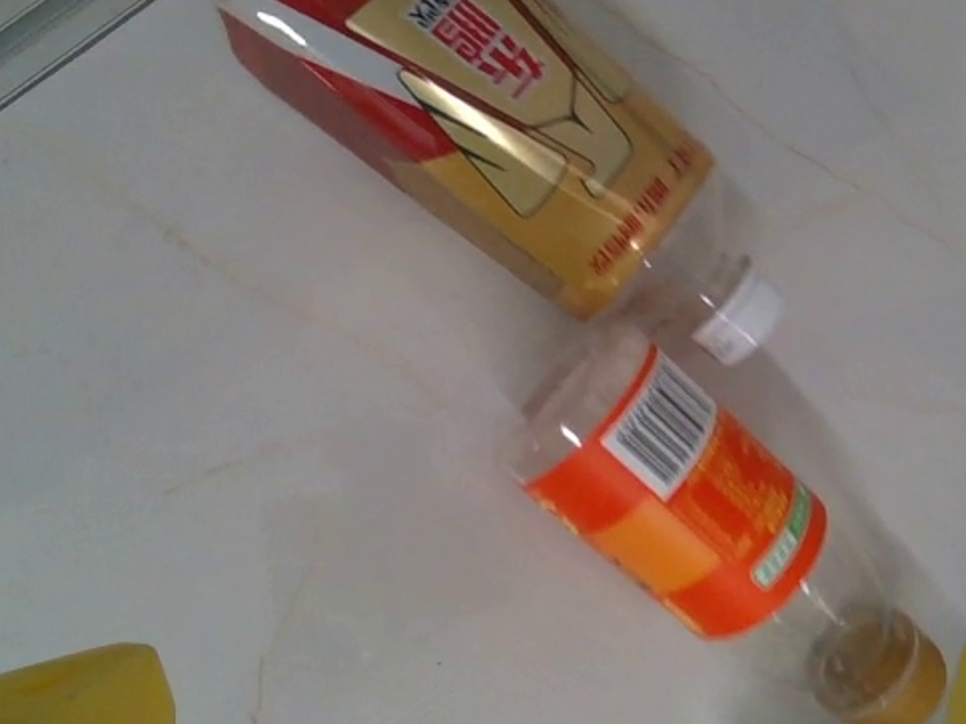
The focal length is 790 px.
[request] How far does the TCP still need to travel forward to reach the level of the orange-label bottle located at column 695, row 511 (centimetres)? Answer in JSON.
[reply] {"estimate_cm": 10.7}
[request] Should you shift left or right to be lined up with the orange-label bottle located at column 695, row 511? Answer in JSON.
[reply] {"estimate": "right"}
